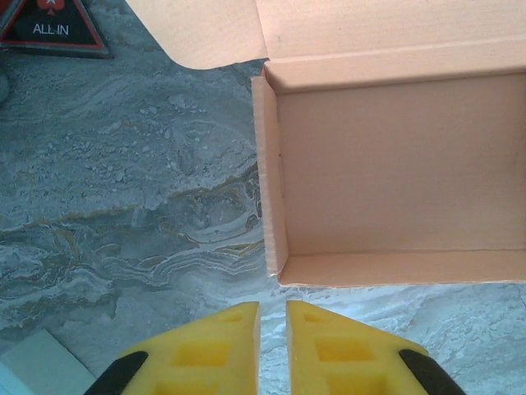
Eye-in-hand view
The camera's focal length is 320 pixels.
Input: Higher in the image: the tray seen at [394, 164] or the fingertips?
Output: The tray seen at [394, 164] is higher in the image.
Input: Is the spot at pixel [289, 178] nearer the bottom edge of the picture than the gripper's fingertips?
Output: No.
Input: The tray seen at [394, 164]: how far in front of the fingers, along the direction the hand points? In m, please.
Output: That'd be 0.113 metres.
